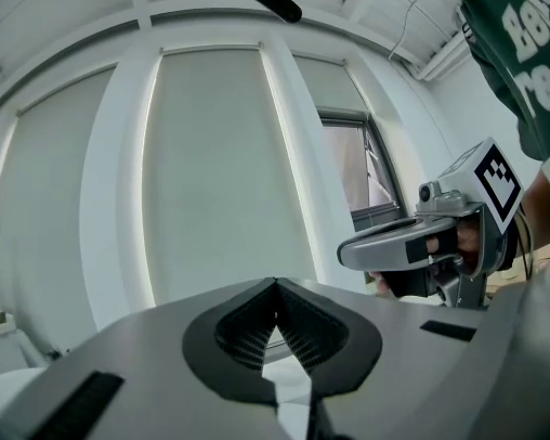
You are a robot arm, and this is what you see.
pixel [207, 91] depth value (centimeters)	71.5
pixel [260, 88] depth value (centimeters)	79.4
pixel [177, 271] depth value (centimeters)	60.3
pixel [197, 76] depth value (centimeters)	71.0
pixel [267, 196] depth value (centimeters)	72.9
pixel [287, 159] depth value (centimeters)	76.3
